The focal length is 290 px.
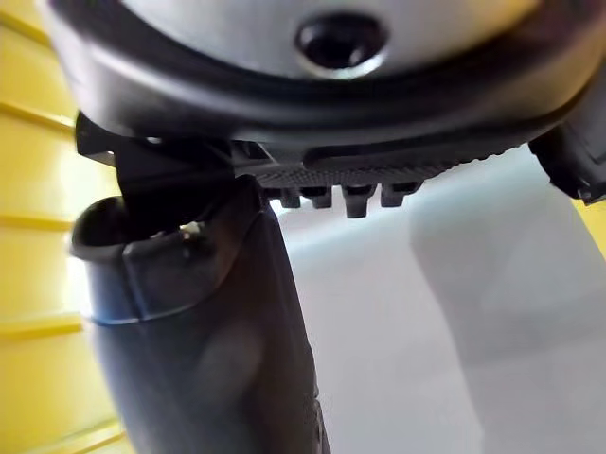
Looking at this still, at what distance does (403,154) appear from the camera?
0.072 meters

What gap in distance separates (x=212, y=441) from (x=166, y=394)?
0.017 metres

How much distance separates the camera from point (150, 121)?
0.197 feet

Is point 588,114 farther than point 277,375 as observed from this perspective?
Yes

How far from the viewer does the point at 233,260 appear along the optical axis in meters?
0.062

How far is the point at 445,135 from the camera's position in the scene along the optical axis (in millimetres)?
65

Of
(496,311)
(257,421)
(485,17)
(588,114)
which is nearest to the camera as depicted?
(485,17)

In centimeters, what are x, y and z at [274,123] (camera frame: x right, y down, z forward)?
(-0.7, -2.2, 5.9)

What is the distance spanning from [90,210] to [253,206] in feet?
0.113

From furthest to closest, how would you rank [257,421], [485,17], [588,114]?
[588,114], [257,421], [485,17]

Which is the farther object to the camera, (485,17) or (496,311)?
(496,311)

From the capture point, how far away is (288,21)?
4.5 centimetres

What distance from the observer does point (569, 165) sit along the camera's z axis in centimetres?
13.9

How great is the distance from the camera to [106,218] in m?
0.062

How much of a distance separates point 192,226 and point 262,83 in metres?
0.030

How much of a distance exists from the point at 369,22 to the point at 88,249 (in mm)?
62

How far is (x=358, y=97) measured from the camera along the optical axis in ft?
0.186

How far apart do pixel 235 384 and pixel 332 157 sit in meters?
0.058

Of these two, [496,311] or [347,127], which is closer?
[347,127]

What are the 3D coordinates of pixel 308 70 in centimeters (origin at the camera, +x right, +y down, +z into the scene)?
(0.0, -3.0, 5.3)

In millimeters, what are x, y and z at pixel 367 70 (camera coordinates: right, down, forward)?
(11, -30, 54)

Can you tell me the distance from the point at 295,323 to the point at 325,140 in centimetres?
5.1

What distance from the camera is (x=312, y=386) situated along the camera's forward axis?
0.089 meters
